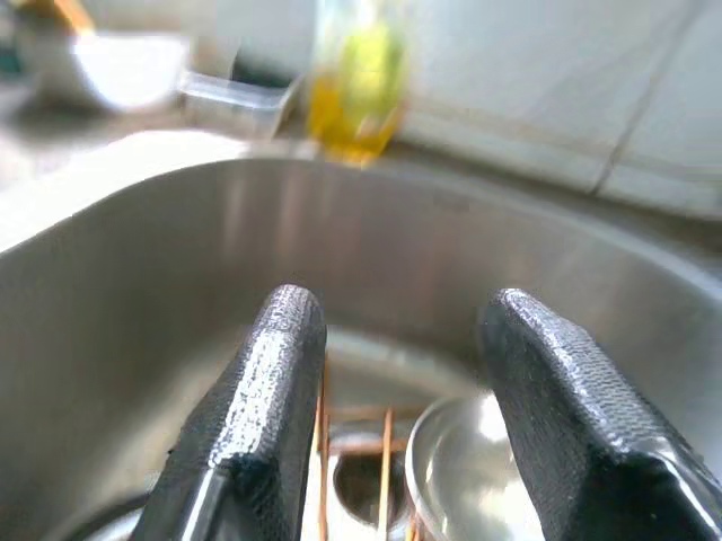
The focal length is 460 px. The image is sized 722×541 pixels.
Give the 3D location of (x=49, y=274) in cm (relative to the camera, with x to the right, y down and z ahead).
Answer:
(-16.9, 0.5, 24.6)

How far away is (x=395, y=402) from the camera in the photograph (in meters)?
0.43

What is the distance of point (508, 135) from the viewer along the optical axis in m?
0.39

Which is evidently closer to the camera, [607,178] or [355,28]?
[355,28]

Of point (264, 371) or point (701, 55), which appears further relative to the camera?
point (701, 55)

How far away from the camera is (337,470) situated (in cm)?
37.3

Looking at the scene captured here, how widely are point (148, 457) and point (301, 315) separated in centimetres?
34.3

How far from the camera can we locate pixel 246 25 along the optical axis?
0.40 m

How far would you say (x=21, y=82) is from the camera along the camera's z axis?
378 millimetres

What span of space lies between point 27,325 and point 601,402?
27.3 cm

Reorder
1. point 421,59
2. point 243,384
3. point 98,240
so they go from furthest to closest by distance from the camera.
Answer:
point 421,59 → point 98,240 → point 243,384

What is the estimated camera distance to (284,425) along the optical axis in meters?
0.06

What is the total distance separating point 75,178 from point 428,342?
1.067 ft

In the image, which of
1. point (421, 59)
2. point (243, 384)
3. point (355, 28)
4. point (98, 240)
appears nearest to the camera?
point (243, 384)

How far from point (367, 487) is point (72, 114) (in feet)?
1.22

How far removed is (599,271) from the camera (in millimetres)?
352

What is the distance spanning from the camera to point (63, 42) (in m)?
0.31

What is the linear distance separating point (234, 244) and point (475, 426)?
248 millimetres

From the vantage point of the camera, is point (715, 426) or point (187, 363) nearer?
point (715, 426)

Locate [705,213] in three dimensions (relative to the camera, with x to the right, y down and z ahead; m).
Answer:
(0.292, -0.044, 0.385)

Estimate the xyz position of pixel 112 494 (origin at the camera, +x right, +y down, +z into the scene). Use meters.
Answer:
(-0.176, 0.163, 0.322)

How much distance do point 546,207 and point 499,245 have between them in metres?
0.05

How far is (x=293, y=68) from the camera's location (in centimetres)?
40.3
